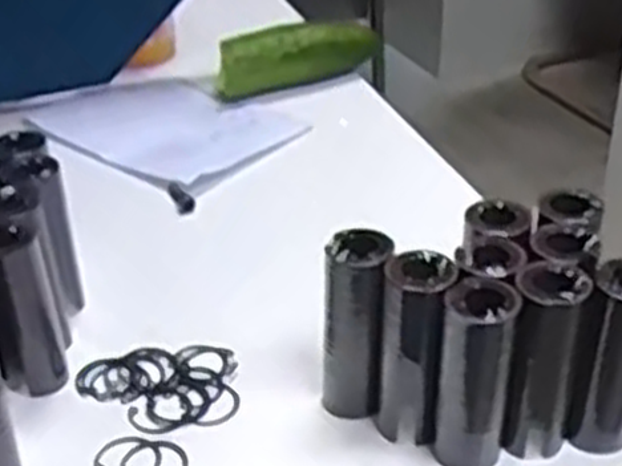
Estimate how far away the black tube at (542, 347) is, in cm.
53.6
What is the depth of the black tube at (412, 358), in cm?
54.7
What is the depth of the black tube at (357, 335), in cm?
56.3
